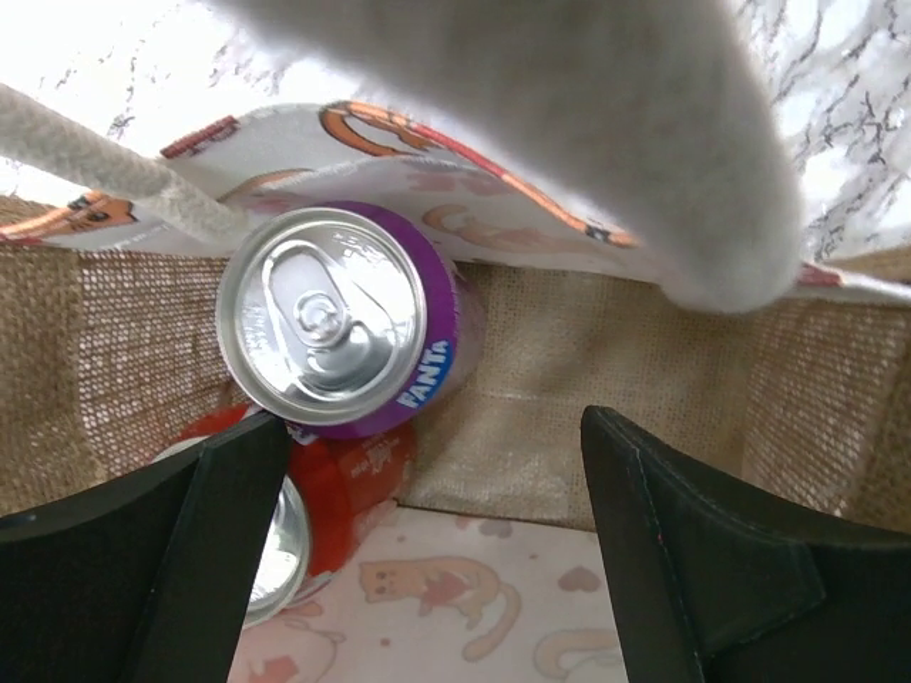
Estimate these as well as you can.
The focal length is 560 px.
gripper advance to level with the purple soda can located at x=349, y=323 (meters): 0.014
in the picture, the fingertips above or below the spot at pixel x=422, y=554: above
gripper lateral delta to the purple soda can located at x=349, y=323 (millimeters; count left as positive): +21
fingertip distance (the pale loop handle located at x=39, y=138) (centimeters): 10.0
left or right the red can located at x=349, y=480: left
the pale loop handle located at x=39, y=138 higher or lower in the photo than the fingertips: higher
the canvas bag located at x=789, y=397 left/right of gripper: right
